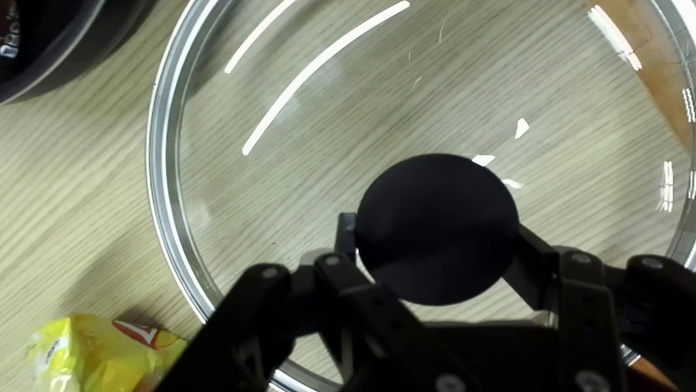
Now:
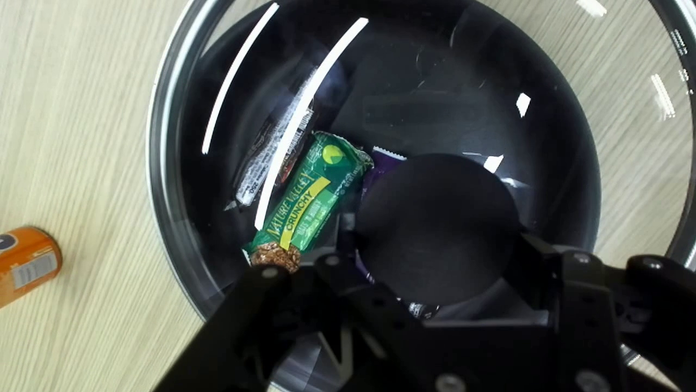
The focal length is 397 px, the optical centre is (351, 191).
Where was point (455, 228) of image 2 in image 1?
moved
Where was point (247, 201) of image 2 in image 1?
out of view
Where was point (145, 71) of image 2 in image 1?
out of view
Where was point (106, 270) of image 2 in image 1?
out of view
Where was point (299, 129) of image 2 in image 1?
out of view
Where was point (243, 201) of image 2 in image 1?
out of view
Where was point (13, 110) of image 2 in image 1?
out of view
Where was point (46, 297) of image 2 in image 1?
out of view
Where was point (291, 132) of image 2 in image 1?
out of view
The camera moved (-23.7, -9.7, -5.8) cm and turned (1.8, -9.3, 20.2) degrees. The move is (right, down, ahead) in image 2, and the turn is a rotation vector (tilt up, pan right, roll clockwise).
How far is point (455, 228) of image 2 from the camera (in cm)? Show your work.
Match in image 1: it moved, so can't triangulate
Depth by eye ≈ 14.1 cm
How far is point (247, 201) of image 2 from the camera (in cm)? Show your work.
Match in image 1: out of view, so can't triangulate
Depth by eye ≈ 29.3 cm
